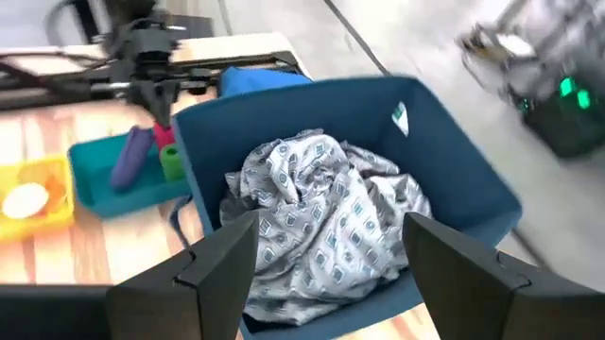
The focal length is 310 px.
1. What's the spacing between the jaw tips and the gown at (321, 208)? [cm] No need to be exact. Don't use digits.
thirty centimetres
